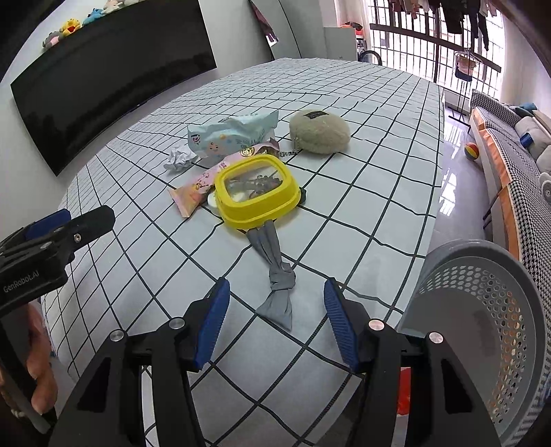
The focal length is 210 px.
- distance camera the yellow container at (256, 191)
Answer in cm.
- It's roughly 16.7 cm from the lens.
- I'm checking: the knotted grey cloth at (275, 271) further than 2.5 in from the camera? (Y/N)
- Y
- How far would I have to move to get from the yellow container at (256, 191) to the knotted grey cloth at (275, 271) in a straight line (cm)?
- Roughly 6.6 cm in a straight line.
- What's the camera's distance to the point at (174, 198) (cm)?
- 19.5 cm from the camera.
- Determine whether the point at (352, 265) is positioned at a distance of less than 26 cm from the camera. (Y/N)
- Y
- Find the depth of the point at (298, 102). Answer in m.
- That's 0.342 m.
